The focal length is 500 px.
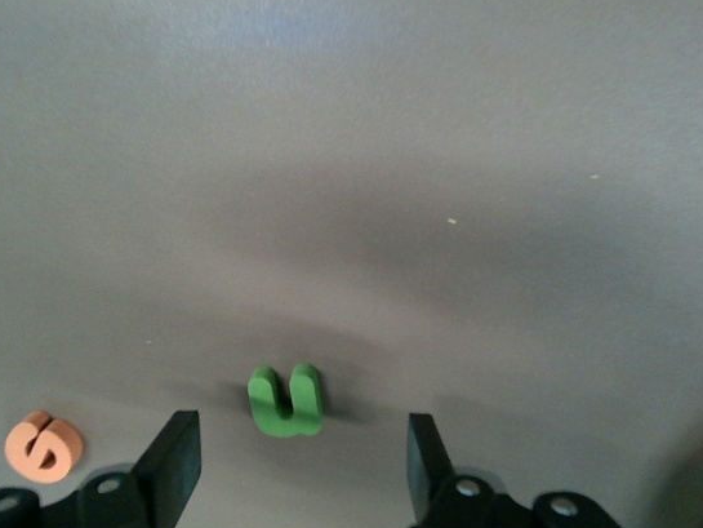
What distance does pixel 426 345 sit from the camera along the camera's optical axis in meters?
0.17

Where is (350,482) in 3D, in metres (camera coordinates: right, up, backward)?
(-0.001, -0.082, -0.188)

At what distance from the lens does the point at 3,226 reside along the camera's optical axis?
0.16 metres

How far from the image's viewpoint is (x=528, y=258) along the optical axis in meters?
0.16

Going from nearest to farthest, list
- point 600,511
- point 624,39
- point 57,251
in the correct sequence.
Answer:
point 600,511, point 624,39, point 57,251

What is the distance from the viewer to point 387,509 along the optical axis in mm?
191

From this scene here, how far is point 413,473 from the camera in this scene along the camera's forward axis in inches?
5.57

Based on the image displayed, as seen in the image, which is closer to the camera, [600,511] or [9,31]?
[600,511]

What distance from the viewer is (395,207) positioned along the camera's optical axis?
6.12 inches

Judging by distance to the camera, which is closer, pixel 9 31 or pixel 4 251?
pixel 9 31

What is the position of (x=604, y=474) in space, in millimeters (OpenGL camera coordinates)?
(91, -76, -182)

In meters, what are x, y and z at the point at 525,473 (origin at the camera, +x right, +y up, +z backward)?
(0.063, -0.076, -0.183)

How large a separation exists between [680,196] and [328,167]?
106mm

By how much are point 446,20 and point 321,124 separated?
0.05 metres

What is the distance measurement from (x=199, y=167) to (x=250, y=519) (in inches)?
5.41

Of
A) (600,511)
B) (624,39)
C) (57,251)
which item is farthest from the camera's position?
(57,251)

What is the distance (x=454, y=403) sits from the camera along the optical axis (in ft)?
0.58

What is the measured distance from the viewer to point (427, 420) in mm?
147

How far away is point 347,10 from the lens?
139mm

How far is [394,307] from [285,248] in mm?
41

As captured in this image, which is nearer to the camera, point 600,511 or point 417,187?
point 600,511

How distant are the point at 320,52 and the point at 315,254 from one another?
0.201 ft

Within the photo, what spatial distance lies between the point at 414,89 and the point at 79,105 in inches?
4.03
